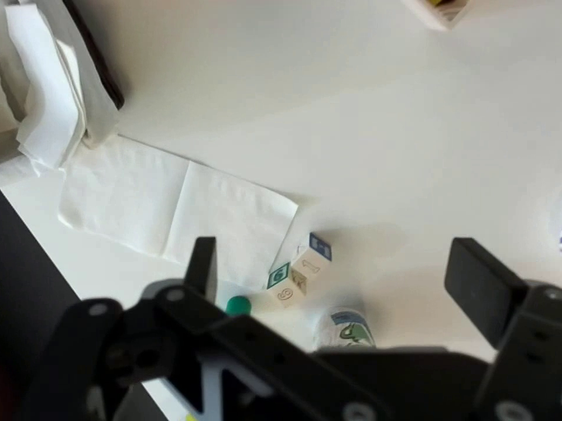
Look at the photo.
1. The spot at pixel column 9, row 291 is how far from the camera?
867 millimetres or so.
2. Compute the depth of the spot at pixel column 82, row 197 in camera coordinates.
Somewhere near 454 millimetres.
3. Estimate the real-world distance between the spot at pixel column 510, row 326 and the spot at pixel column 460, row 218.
They're about 357 millimetres apart.
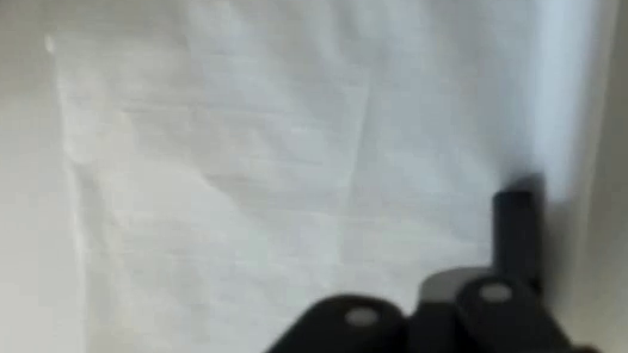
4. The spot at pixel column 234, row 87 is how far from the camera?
171 millimetres or so.
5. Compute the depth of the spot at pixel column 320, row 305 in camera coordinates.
Somewhere near 126 millimetres.
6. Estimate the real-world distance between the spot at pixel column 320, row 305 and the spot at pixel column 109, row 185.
They're about 75 millimetres apart.
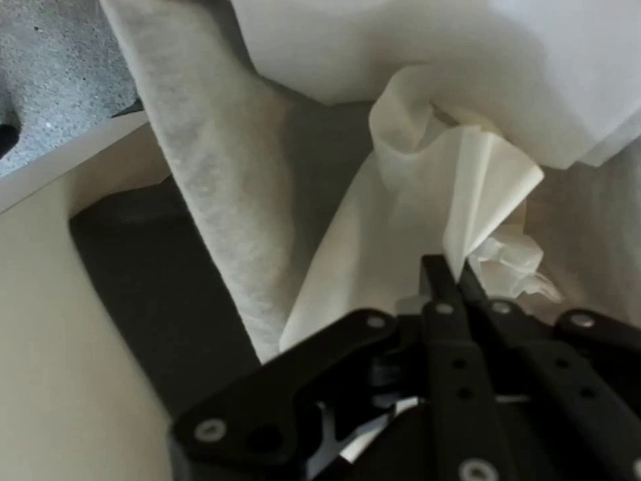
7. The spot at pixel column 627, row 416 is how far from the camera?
77 millimetres or so.
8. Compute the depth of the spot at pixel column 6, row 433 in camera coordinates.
Somewhere near 524 millimetres.
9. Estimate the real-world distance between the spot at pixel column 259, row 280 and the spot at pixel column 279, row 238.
They're about 16 millimetres apart.
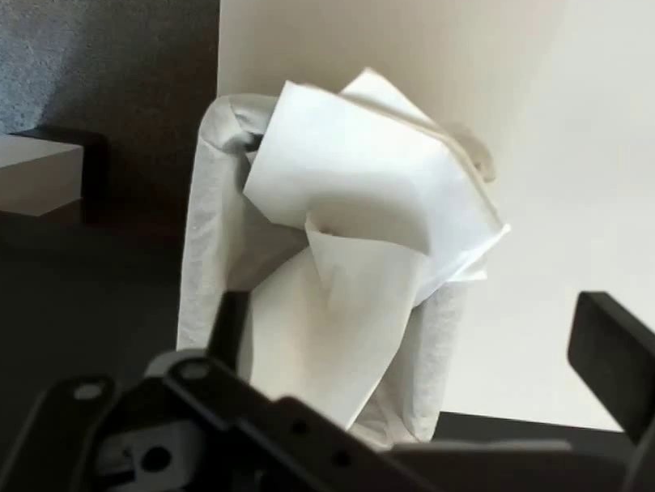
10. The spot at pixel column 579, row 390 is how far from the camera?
417 millimetres or so.
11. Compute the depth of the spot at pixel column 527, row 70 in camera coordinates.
Somewhere near 357 millimetres.
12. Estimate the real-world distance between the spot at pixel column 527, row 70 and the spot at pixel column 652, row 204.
They're about 115 millimetres apart.
